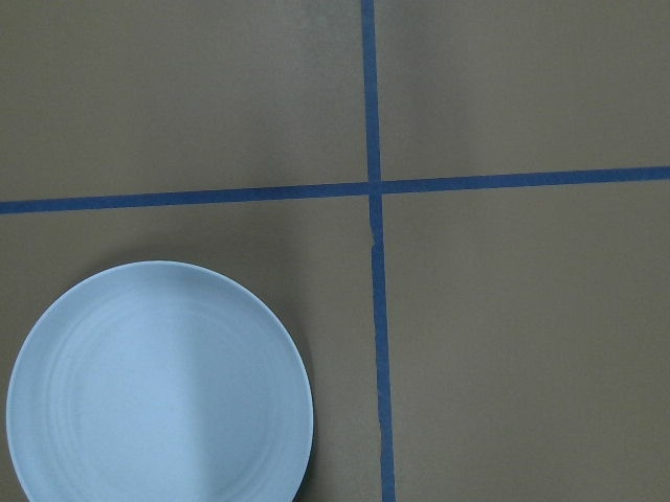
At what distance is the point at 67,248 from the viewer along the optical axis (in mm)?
388

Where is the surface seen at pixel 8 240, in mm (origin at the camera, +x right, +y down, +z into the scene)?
(-264, -8, 389)

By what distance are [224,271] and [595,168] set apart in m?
0.297

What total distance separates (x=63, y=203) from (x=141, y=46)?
14.0 cm

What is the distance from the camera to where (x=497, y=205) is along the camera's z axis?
37.1cm

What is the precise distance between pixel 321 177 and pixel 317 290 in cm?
8.8

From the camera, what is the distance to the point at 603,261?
36.7 cm

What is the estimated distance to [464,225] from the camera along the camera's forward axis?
0.372 meters

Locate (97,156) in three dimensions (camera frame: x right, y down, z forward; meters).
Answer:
(-0.190, -0.074, 0.386)

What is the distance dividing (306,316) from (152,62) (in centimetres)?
23.7

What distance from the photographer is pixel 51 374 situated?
14.62 inches

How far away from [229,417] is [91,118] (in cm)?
26.2

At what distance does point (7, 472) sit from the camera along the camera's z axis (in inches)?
15.16

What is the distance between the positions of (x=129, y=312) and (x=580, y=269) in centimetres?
34.8

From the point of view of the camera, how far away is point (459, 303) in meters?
0.371

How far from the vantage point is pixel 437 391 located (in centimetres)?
37.1

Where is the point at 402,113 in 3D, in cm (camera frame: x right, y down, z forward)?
(5.1, -10.6, 37.6)

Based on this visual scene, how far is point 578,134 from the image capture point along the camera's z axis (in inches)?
14.57
